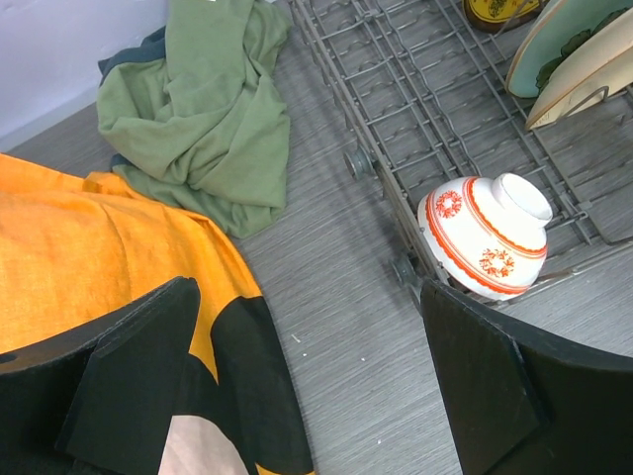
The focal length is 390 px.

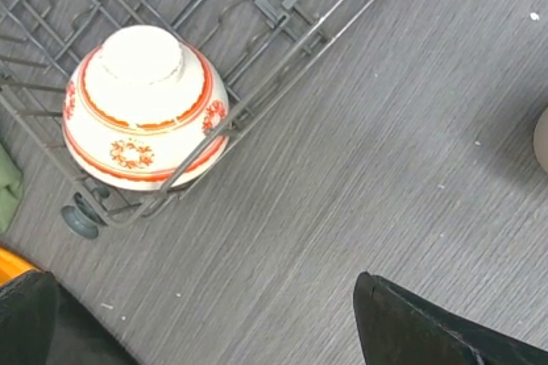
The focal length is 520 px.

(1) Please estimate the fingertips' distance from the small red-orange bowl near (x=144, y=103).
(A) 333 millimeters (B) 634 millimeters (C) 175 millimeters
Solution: (C) 175 millimeters
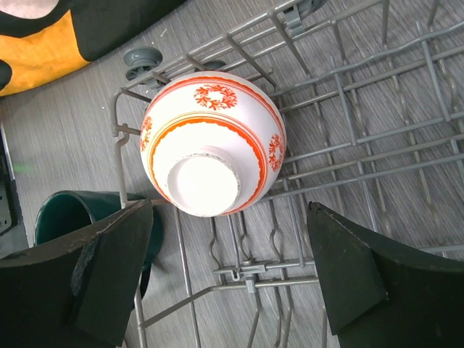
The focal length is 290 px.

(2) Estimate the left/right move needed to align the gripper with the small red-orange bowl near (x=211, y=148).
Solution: 10 millimeters left.
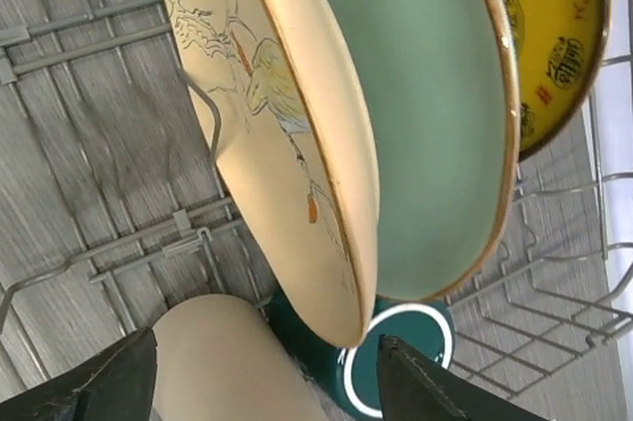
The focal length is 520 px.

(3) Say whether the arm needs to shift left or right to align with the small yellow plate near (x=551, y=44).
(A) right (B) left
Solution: (A) right
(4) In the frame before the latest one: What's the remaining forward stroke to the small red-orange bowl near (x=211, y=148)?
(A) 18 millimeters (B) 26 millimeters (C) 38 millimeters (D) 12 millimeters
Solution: (C) 38 millimeters
